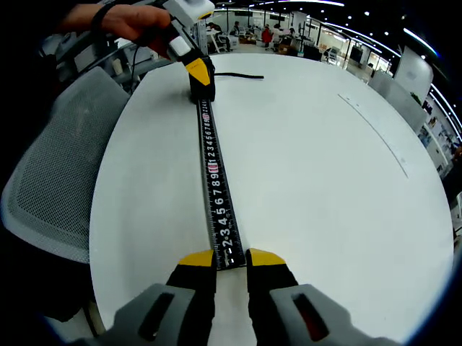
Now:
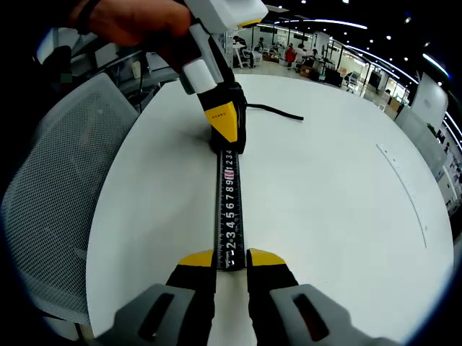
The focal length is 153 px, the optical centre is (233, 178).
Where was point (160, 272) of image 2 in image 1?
[155, 179]
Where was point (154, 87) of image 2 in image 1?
[135, 80]
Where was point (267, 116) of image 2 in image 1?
[235, 79]
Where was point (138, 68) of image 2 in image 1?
[118, 65]
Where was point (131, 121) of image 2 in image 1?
[123, 103]
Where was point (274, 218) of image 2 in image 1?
[239, 132]
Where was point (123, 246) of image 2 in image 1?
[126, 173]
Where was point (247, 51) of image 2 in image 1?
[222, 36]
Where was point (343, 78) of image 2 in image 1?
[323, 53]
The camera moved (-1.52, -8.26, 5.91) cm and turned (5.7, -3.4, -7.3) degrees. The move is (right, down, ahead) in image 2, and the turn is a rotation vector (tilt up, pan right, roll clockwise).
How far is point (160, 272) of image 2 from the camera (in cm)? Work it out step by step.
In image 1: (155, 179)
Lens distortion: too large to triangulate
Estimated depth ≈ 11.4 cm
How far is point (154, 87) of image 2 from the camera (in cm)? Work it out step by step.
In image 1: (135, 80)
Lens distortion: too large to triangulate
Estimated depth ≈ 131.2 cm
